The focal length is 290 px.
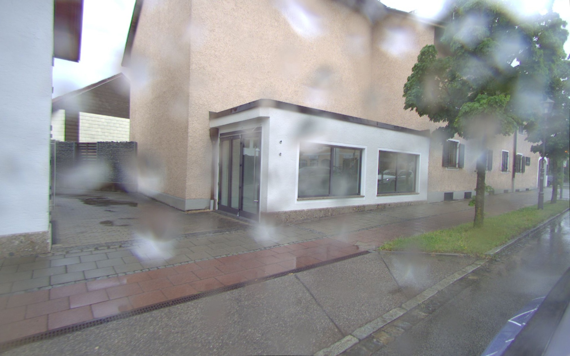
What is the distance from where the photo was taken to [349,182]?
13915 millimetres

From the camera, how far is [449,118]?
8208mm

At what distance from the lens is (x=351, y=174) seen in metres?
13.9

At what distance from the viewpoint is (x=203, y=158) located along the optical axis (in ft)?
32.3

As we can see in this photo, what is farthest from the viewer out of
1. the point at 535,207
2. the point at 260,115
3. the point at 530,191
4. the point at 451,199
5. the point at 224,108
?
the point at 530,191

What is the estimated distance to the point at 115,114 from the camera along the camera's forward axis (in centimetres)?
3275

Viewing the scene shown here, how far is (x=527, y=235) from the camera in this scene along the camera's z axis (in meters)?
6.89

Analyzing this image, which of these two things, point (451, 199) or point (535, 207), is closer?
point (535, 207)

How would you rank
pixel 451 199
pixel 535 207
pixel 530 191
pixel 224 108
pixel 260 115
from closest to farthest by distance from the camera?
pixel 260 115 → pixel 224 108 → pixel 535 207 → pixel 451 199 → pixel 530 191

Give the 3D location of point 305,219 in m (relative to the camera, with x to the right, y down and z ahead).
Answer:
(0.66, 1.20, 8.08)

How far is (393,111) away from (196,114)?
9.25 m

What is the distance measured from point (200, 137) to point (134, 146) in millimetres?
7103

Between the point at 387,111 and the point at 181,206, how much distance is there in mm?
10373

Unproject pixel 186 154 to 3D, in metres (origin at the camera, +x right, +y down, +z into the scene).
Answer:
(-3.07, -0.62, 9.55)

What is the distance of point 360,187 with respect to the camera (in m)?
9.98

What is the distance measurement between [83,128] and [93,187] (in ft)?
62.0

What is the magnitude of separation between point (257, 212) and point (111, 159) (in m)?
11.4

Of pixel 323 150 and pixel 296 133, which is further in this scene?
pixel 323 150

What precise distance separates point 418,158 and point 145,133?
12.2 metres

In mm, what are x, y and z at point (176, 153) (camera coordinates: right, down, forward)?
(-3691, -721, 10360)

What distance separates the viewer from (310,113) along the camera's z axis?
325 inches

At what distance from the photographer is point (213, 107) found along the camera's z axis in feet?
32.7

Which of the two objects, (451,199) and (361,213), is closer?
(361,213)
